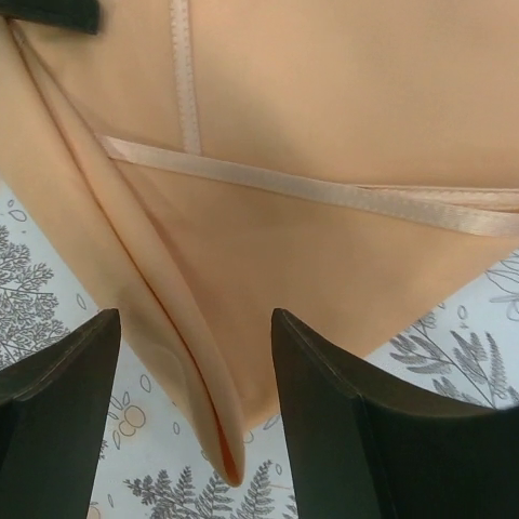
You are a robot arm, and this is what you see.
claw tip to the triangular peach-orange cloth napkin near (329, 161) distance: 8.6 centimeters
